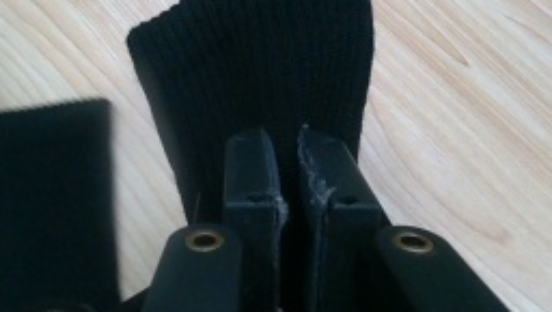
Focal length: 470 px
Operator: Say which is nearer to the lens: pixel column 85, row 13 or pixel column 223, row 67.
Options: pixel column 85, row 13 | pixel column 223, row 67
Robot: pixel column 223, row 67
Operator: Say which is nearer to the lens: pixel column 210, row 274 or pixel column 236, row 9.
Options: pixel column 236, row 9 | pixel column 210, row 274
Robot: pixel column 210, row 274
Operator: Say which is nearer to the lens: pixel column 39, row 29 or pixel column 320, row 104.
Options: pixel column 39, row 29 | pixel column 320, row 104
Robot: pixel column 320, row 104
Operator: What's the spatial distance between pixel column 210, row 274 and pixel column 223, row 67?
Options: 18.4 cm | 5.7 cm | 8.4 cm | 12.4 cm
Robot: 5.7 cm
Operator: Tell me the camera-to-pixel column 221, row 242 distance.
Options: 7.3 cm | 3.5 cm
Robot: 7.3 cm
